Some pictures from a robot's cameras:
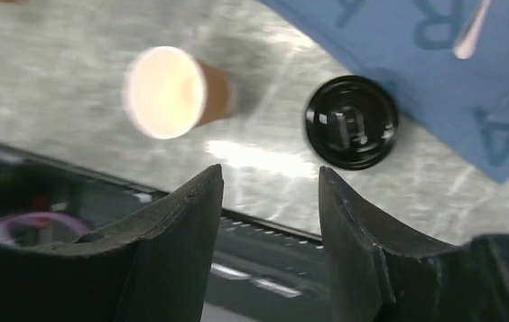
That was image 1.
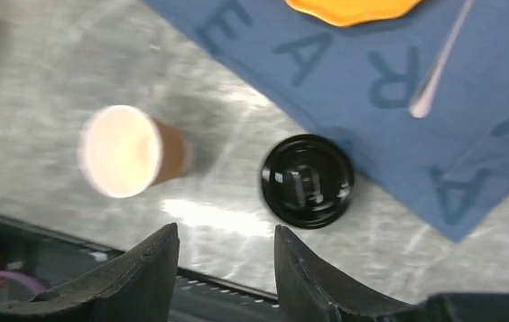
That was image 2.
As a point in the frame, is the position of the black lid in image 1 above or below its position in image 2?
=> above
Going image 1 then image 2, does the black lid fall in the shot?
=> yes
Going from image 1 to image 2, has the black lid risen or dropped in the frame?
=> dropped
